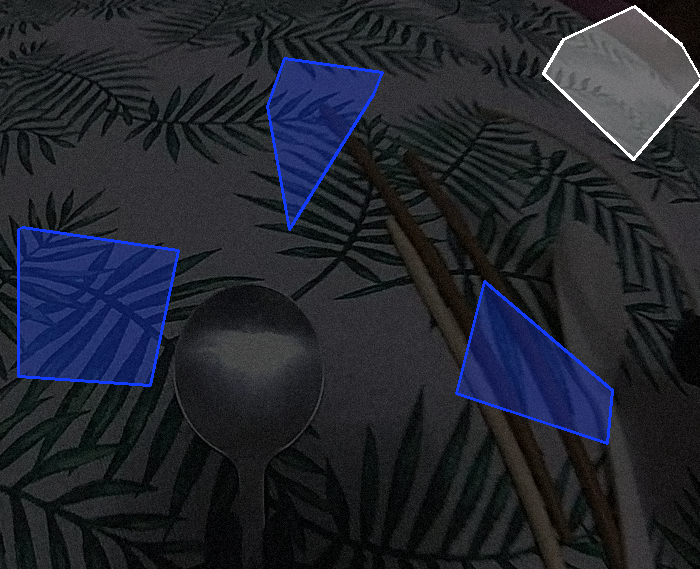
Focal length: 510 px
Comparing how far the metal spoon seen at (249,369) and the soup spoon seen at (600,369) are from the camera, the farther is the soup spoon.
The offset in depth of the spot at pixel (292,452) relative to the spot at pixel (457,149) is -10.1 centimetres.
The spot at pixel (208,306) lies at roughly 14.3 centimetres from the camera.
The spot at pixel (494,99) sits 27.9 centimetres from the camera.
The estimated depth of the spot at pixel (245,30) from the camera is 30.5 centimetres.
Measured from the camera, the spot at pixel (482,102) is 27.3 centimetres away.
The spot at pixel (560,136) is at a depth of 26.7 centimetres.
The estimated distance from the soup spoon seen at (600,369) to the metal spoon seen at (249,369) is 12.2 centimetres.
